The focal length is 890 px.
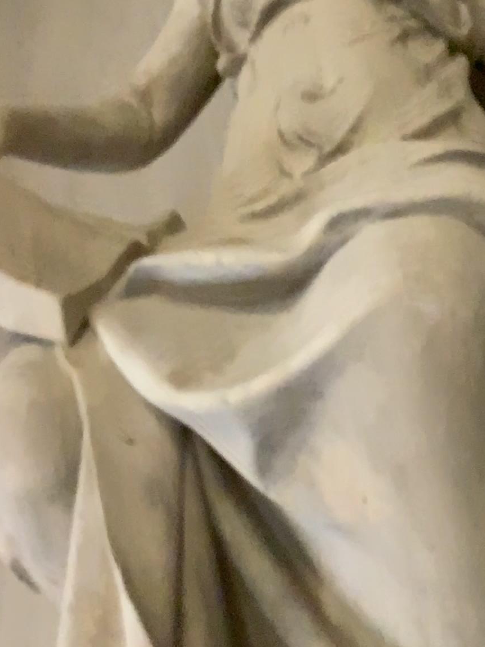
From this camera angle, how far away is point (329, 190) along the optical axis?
4.85 ft

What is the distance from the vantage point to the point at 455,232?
1.14 metres

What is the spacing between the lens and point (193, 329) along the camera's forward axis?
133 centimetres

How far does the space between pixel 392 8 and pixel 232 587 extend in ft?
4.44

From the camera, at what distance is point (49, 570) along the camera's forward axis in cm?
135

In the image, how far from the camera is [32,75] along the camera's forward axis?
116 inches

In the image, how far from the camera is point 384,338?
3.41ft

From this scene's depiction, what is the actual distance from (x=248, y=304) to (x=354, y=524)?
1.33 feet

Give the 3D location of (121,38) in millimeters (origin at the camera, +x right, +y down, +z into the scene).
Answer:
(-414, -980, 3026)

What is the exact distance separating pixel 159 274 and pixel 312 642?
2.03ft

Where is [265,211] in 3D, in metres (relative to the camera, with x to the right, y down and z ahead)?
(0.04, -0.20, 1.61)

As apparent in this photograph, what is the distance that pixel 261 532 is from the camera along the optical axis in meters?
1.27

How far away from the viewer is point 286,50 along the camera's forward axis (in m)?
1.98

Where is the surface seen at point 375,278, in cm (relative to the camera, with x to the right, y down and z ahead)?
(16, -5, 108)

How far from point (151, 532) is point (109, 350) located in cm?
27

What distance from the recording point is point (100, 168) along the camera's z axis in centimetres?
215
